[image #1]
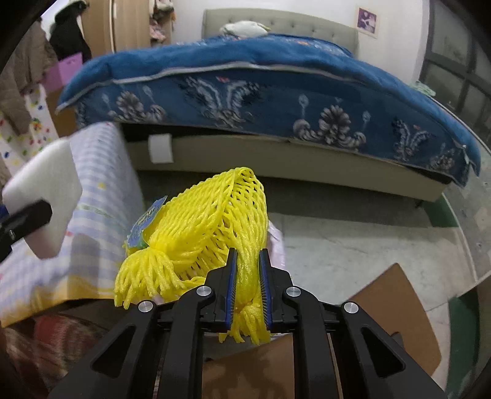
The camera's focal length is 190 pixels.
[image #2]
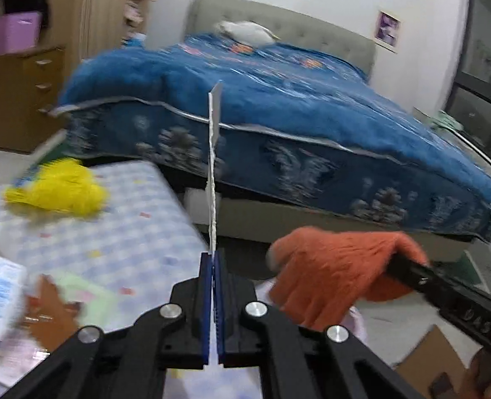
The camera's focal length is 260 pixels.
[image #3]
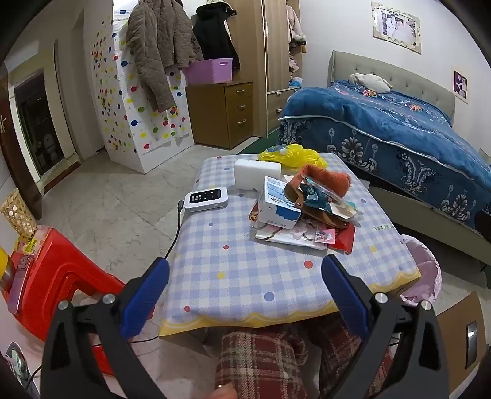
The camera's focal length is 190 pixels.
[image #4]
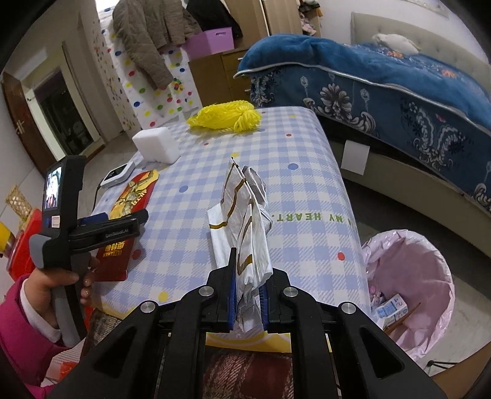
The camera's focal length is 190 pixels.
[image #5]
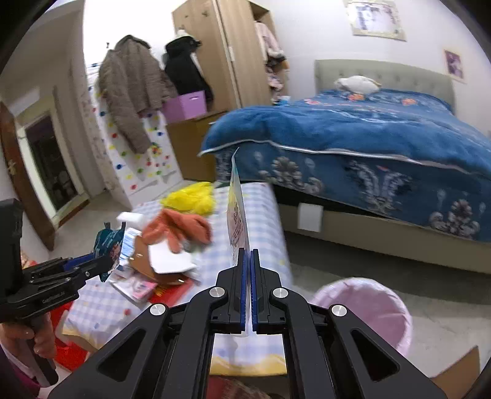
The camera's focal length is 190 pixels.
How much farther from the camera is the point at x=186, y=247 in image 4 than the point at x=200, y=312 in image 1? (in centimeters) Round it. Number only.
14
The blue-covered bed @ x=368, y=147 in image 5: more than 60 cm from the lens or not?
no
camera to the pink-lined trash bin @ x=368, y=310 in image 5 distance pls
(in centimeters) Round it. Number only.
37
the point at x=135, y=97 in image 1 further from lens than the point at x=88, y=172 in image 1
yes
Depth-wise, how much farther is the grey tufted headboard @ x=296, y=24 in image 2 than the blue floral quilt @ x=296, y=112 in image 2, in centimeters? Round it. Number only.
145
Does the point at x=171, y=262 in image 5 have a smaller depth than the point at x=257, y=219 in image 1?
no
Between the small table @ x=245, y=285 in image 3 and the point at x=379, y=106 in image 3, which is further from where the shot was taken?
point at x=379, y=106 in image 3
